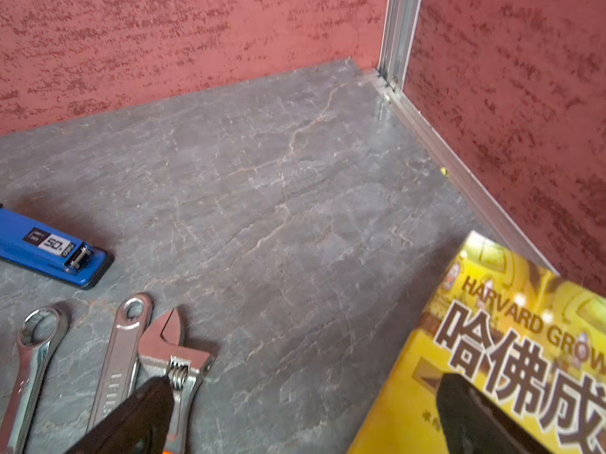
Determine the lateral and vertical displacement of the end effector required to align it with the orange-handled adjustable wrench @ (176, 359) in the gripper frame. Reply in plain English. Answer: To center the orange-handled adjustable wrench @ (176, 359) on the tool axis, the gripper moves 9.0 centimeters left and 8.1 centimeters down.
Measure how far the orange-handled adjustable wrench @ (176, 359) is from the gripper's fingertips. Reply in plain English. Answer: The orange-handled adjustable wrench @ (176, 359) lies roughly 14.5 centimeters from the fingertips.
